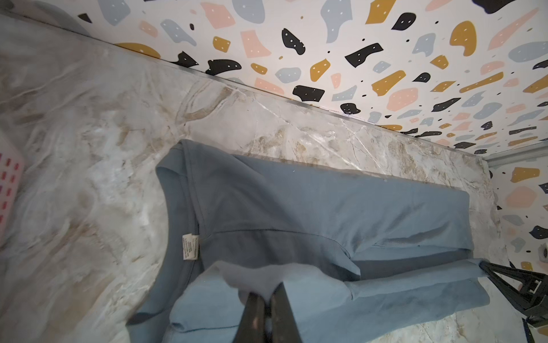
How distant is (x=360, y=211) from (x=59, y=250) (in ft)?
1.298

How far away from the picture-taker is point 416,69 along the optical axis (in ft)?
0.968

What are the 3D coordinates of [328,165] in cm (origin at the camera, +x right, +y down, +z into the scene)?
(10.0, -2.2, 33.6)

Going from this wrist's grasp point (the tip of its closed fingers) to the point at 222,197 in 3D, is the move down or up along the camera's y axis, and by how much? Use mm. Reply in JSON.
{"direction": "up", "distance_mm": 29}

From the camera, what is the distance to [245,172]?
0.855ft

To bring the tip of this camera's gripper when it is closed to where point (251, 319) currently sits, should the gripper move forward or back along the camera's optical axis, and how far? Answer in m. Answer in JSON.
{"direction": "back", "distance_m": 0.027}

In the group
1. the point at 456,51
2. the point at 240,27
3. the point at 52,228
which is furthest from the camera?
the point at 456,51

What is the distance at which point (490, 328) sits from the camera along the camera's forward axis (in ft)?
1.426

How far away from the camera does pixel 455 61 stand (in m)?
0.280

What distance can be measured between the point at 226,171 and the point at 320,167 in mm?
163

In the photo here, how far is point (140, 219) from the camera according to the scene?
213 millimetres

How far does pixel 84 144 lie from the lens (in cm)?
20.5

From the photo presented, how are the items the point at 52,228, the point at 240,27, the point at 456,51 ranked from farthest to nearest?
the point at 456,51 > the point at 240,27 > the point at 52,228

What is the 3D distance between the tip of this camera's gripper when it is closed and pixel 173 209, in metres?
0.177

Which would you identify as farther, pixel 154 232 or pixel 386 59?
pixel 386 59

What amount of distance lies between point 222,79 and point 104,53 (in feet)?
0.472

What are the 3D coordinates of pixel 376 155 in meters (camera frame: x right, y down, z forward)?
(0.215, -0.044, 0.390)

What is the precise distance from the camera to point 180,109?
0.831 ft

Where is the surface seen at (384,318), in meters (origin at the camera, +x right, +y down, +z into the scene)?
(0.188, 0.215, 0.318)

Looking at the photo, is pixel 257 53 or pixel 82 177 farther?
pixel 257 53

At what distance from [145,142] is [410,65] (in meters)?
0.386

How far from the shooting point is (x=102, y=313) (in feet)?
0.611

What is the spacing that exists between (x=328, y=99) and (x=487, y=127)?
1.324 ft

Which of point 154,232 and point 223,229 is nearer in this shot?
point 154,232

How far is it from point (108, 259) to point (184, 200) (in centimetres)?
8.8

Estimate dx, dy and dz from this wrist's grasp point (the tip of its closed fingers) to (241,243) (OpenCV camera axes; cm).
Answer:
(-3.8, 2.7, 15.6)

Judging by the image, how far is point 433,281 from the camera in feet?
1.203
